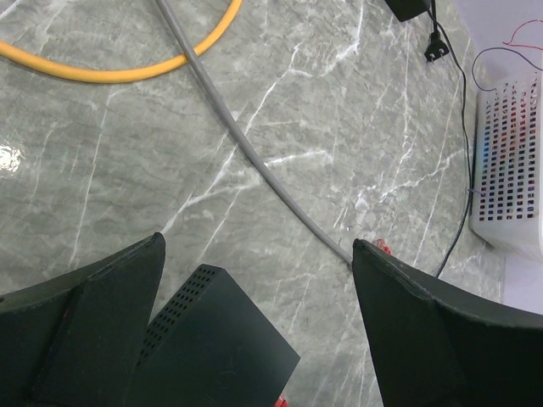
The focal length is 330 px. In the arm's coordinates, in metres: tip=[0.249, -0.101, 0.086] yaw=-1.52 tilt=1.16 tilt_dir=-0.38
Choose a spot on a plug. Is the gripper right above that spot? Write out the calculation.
Plug: pixel (436, 50)
Where the gripper would land: (175, 242)
Gap right in the image ~ 0.359 m
Gap up in the image ~ 0.264 m
Image right, in the arm's axes = (cos(yaw), sin(yaw)) = (cos(-1.52), sin(-1.52)) = (0.051, -0.999)
Image up, in the arm's axes = (-sin(yaw), cos(yaw)) = (0.999, 0.051)
Move = gap right * image right + gap up * image up = 0.359 * (0.051, -0.999) + 0.264 * (0.999, 0.051) = (0.282, -0.345) m
New position = tip + move = (0.249, -0.101) + (0.282, -0.345) = (0.531, -0.446) m
Length of the move = sqrt(0.282**2 + (-0.345)**2) = 0.446 m
Lined up (within 0.02 m)? 0.446 >= 0.02, so no
